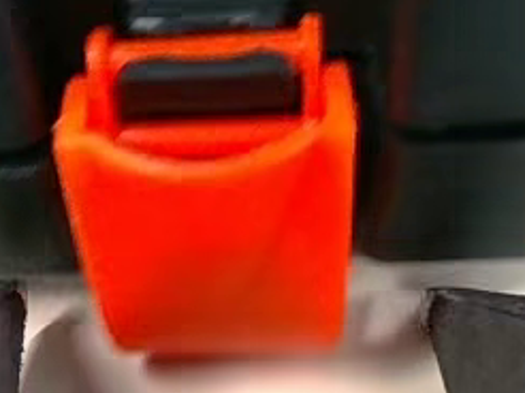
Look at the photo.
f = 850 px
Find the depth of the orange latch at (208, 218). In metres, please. Looks like 0.081 m.
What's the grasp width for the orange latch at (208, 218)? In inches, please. The orange latch at (208, 218): about 1.1 in.
